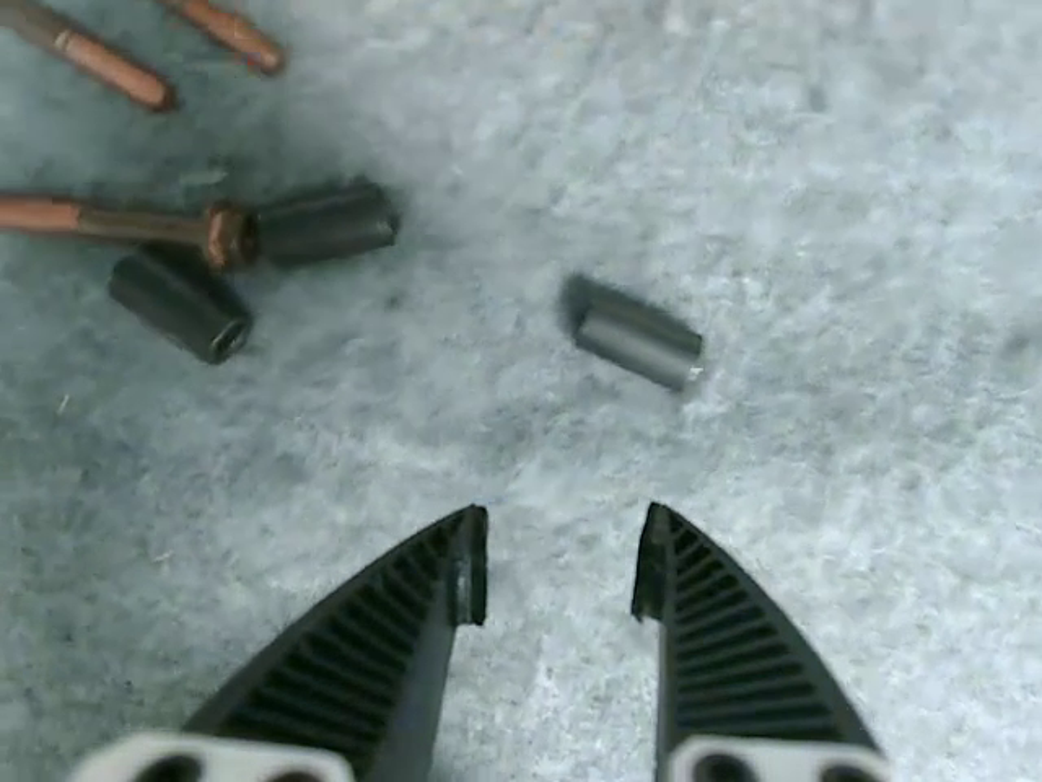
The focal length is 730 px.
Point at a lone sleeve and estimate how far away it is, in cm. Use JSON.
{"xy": [637, 334], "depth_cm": 20.1}
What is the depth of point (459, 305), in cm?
21.3
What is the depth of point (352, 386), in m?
0.213
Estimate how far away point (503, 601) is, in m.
0.217
